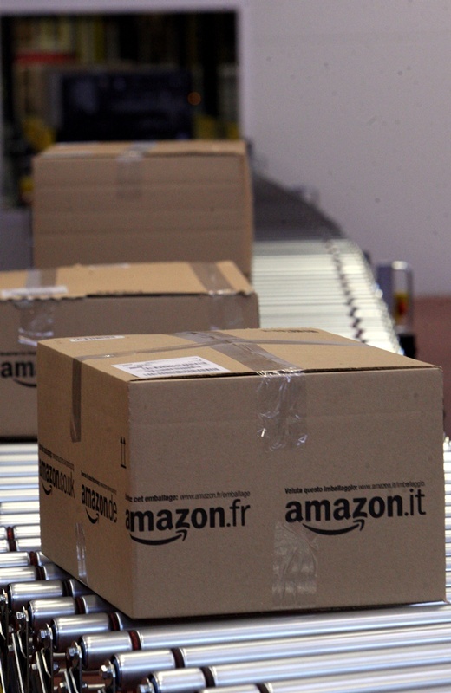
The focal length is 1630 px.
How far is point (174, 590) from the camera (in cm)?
210.7
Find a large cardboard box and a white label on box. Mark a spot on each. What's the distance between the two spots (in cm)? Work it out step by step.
Large cardboard box: at (243, 471), depth ≈ 211.2 cm
White label on box: at (172, 367), depth ≈ 215.9 cm
Difference in the image plane ≈ 16.4 cm
Depth difference = 215.9 - 211.2 = 4.7 cm
Total distance = √(difference in the image plane² + depth difference²) = √(16.4² + 4.7²) = 17.1 cm
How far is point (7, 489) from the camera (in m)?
2.727
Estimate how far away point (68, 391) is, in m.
2.277
